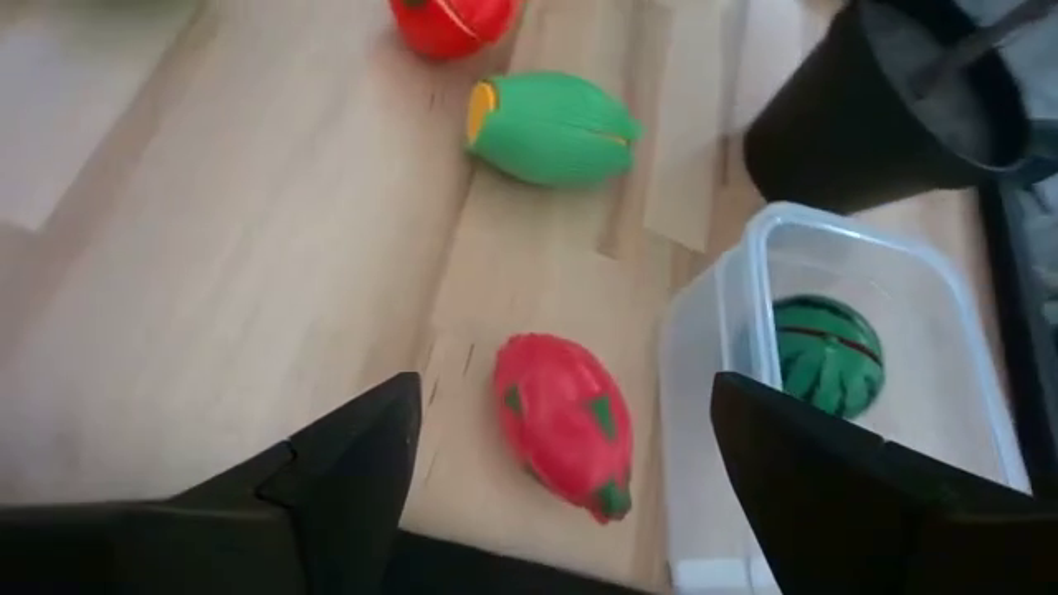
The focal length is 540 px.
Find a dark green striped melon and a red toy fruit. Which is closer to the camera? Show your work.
Dark green striped melon: at (832, 364), depth ≈ 22.3 cm
Red toy fruit: at (564, 410), depth ≈ 18.7 cm
Comparison: 18.7 < 22.3
Answer: red toy fruit
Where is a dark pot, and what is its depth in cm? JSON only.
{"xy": [853, 147], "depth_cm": 27.1}
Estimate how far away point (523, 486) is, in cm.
21.9
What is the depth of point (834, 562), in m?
0.07
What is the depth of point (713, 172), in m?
0.32
